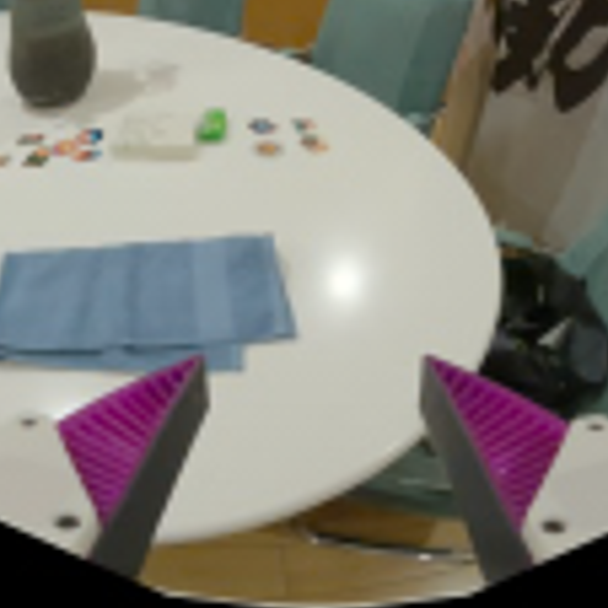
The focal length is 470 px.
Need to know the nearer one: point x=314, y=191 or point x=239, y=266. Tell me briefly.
Of point x=314, y=191 and point x=239, y=266, the shallower in depth is point x=239, y=266.

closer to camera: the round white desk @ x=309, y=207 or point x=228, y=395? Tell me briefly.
Comparing the round white desk @ x=309, y=207 with point x=228, y=395, the nearer to the camera is point x=228, y=395.

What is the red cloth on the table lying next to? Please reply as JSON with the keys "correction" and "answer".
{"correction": "The cloth is blue, not red.", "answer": "It lies on open white tabletop, with small colourful pieces farther back."}

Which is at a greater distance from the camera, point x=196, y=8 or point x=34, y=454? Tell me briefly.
Comparing point x=34, y=454 and point x=196, y=8, the more distant object is point x=196, y=8.

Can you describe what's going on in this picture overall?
A gripper with two magenta, ribbed fingers is held over a rounded white table. On the table are a folded blue cloth, a dark rounded container, a pale boxy item, a small green object and some little colourful pieces. Teal chairs stand around the table on a wooden floor.

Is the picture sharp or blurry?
Rather blurry and low-resolution.

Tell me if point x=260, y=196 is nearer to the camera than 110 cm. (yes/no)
Yes

